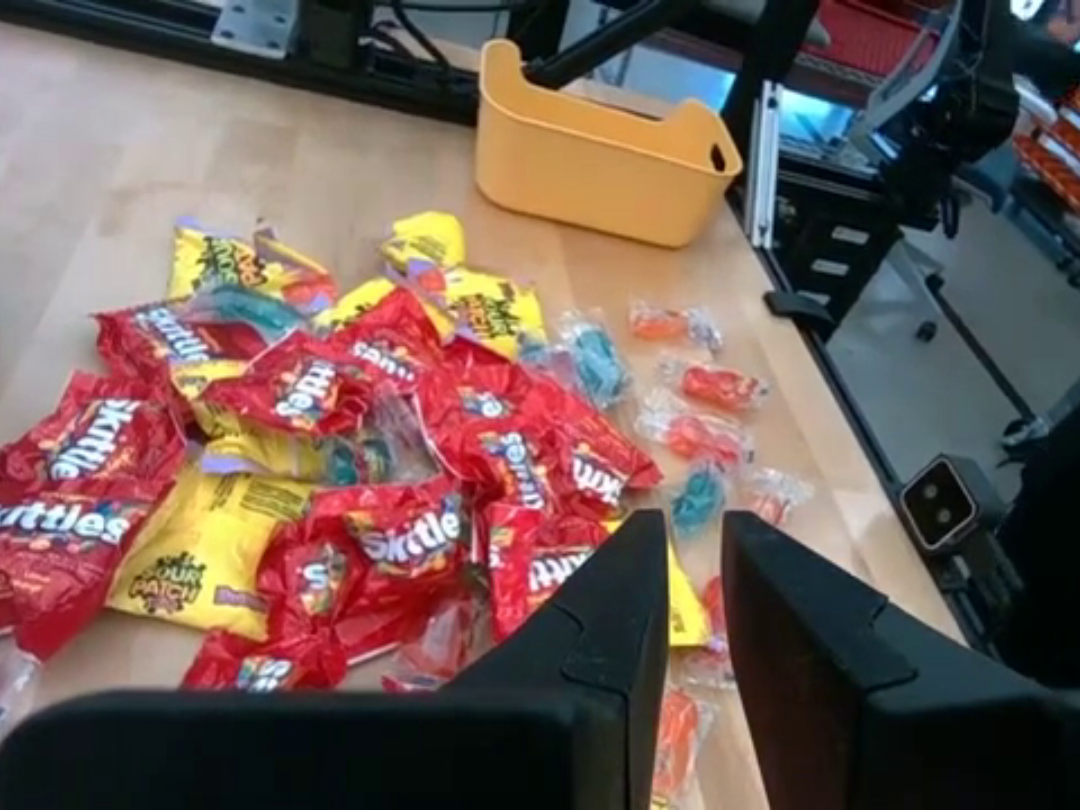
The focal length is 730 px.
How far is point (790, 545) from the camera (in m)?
0.091
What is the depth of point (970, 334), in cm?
257.4
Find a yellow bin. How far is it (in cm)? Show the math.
Pixel: (581, 165)
Opposite edges: (480, 115), (722, 193)
Apparent size = √((722 − 480)² + (193 − 115)²) = 254 px
True size ≈ 18.7 cm
Depth = focal length × true size ÷ apparent size = 730 × 18.7 ÷ 254 = 53.7 cm
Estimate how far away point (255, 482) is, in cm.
31.0
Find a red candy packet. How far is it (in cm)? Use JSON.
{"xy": [106, 437], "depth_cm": 29.4}
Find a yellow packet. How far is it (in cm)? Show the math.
Pixel: (187, 574)
Opposite edges: (184, 623), (231, 475)
Apparent size = √((231 − 184)² + (623 − 475)²) = 155 px
True size ≈ 6.3 cm
Depth = focal length × true size ÷ apparent size = 730 × 6.3 ÷ 155 = 29.7 cm
